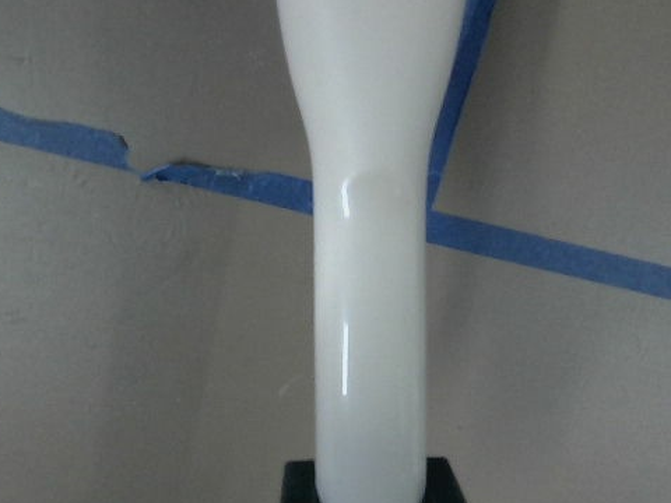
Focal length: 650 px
Depth to the spot at pixel [295, 187], please. I need it in millimeters. Reply in plain English.
Approximately 188 mm.

Seen from the camera, which is farther off, the spot at pixel [238, 77] or the spot at pixel [431, 425]? Reply in plain English.
The spot at pixel [431, 425] lies farther out.

Using depth, how far is the spot at pixel [431, 425] from the spot at pixel [281, 165], in millimeters? Reply in plain English.
That's roughly 100 mm.

